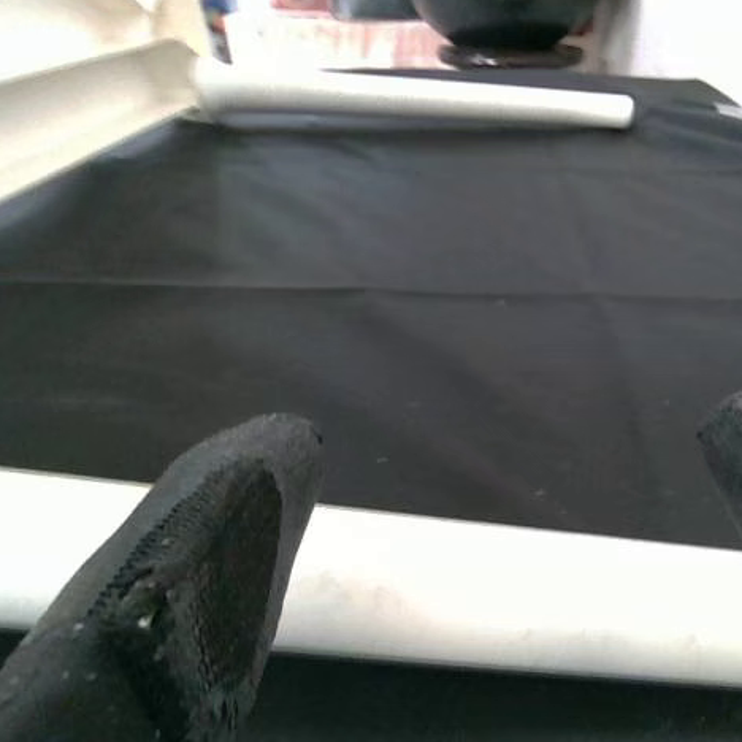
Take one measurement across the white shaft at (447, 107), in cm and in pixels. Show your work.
True span ≈ 42.0 cm
Opposite edges: (195, 86), (630, 123)
Span in the image = √((630 − 195)² + (123 − 86)²) = 437 px
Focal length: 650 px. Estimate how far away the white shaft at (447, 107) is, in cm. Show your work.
Depth = focal length × true span ÷ span in the image = 650 × 42.0 ÷ 437 = 62.5 cm
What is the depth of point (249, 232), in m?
0.424
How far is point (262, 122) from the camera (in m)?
0.639
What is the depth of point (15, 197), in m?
0.454
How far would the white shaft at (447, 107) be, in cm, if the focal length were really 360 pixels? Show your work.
Depth = focal length × true span ÷ span in the image = 360 × 42.0 ÷ 437 = 34.6 cm
